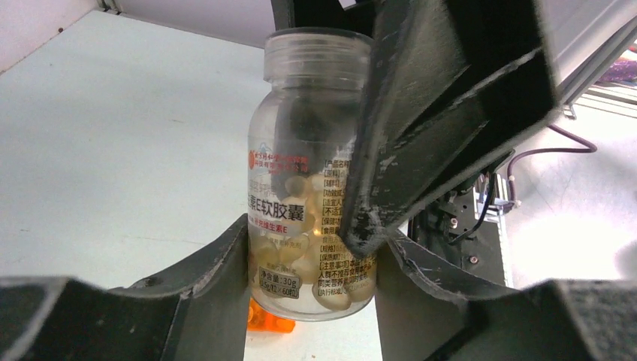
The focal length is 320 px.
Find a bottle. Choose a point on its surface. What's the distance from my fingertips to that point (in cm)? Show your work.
Where the fingertips would meet: pixel (317, 222), depth: about 14.9 cm
Bottle: pixel (312, 285), depth: about 10.6 cm
Ahead = object depth - fingertip depth = 10.6 - 14.9 = -4.3 cm
Right of the fingertips: about -0.1 cm
Down from the fingertips: about 1.5 cm
Total distance = sqrt(ahead^2 + right^2 + down^2) = sqrt((-4.3)^2 + (-0.1)^2 + 1.5^2) = 4.6 cm
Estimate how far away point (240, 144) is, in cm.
50.9
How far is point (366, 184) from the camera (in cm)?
9.3
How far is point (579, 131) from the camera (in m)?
0.623
